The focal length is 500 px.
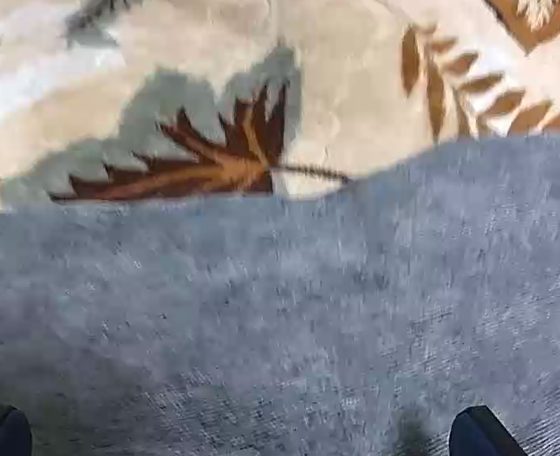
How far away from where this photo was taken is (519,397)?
0.141 m

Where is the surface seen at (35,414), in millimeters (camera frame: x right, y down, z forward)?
(-65, 50, 115)

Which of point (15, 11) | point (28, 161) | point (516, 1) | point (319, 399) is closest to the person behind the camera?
point (319, 399)

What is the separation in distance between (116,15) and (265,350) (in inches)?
8.24

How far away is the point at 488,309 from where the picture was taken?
0.516ft

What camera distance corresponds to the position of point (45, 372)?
122mm

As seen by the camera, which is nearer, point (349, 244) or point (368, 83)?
point (349, 244)

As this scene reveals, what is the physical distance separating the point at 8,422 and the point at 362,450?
3.57 inches

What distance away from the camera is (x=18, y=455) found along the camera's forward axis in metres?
0.089

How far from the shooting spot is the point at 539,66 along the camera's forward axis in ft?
0.884

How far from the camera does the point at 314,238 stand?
15.9 cm

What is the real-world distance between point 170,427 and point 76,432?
25 millimetres

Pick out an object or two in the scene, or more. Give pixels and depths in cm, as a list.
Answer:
- leaf blanket (156,17): 24.9 cm
- jeans (206,359): 12.9 cm

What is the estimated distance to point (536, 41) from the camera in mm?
286

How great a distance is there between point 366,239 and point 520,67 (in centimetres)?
18.5

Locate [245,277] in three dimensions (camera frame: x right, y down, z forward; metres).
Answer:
(-0.010, 0.014, 0.146)

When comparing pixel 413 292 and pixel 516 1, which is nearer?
pixel 413 292

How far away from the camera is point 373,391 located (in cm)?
13.6
